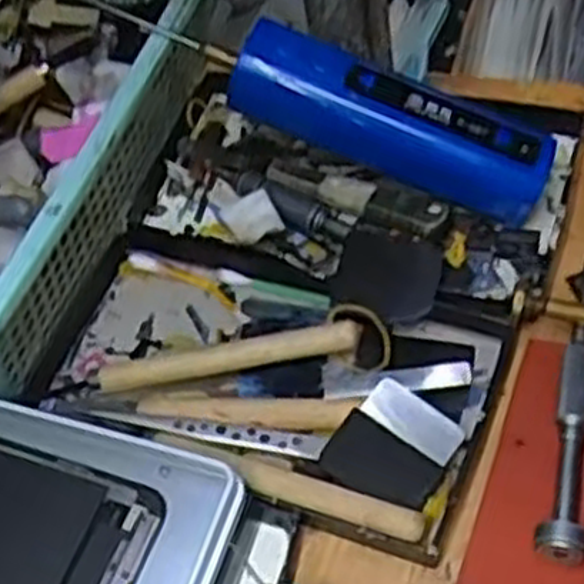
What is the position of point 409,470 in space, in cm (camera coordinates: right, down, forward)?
(4.1, 6.3, 35.3)

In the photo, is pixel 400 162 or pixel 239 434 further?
pixel 400 162

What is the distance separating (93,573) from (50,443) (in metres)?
0.052

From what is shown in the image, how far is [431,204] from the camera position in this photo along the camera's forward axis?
409 millimetres

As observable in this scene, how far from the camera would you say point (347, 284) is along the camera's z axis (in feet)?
1.309

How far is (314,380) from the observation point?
38.4 centimetres

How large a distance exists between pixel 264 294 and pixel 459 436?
103 mm

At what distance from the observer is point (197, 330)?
0.409 meters

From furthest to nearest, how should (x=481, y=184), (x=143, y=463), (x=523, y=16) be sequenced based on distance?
1. (x=523, y=16)
2. (x=481, y=184)
3. (x=143, y=463)

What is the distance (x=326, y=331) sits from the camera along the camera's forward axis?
14.73 inches

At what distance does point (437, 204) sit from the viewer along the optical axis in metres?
0.408

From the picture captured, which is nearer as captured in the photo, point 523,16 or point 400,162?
point 400,162

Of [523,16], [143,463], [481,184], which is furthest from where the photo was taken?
[523,16]

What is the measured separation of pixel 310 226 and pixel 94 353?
4.11 inches

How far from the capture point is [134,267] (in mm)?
424

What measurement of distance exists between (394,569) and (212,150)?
0.687 ft

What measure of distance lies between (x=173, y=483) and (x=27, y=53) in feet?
0.849

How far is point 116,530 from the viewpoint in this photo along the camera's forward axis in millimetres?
327

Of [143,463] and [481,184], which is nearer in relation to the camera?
[143,463]

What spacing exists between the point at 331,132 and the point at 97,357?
13.2cm

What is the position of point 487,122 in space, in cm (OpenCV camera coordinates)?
(7.6, -6.6, 39.2)

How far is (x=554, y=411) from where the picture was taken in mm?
360

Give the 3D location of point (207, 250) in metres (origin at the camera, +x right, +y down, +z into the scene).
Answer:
(-0.036, -0.017, 0.417)
